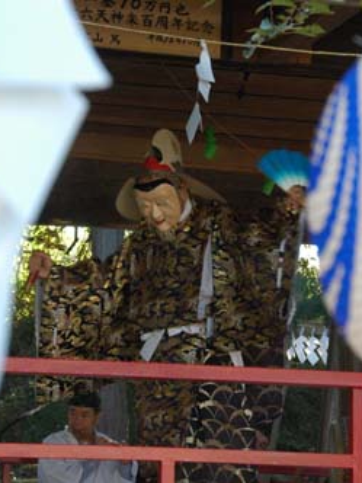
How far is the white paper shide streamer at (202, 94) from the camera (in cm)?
385.9
